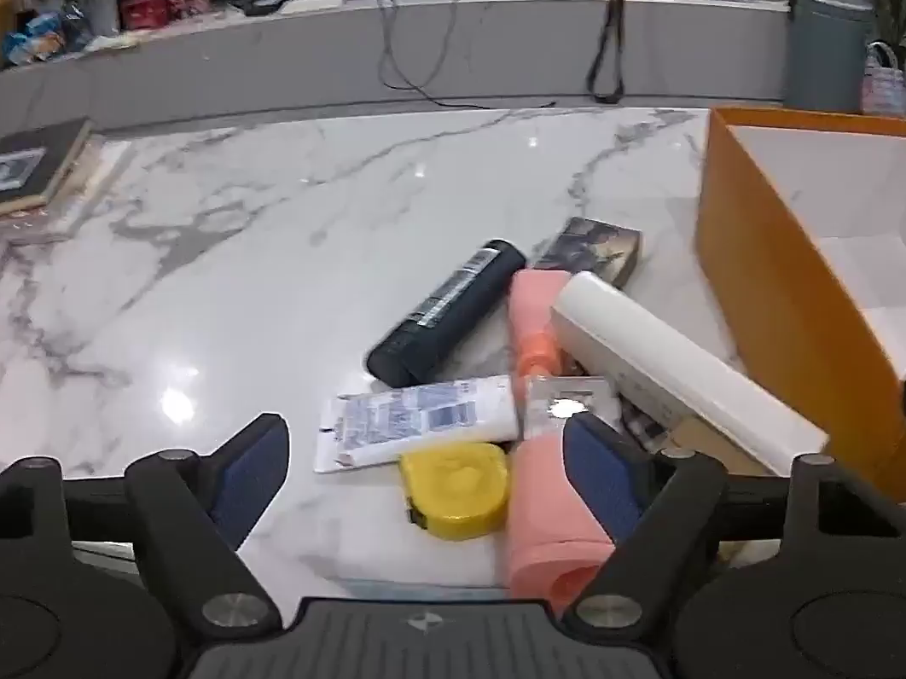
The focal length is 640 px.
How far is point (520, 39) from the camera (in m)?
1.742
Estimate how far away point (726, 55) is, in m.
1.686
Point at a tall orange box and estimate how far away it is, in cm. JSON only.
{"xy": [859, 248], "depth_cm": 44.3}
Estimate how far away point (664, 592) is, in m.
0.061
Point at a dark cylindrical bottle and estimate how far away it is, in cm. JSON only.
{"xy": [409, 356], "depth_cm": 36.1}
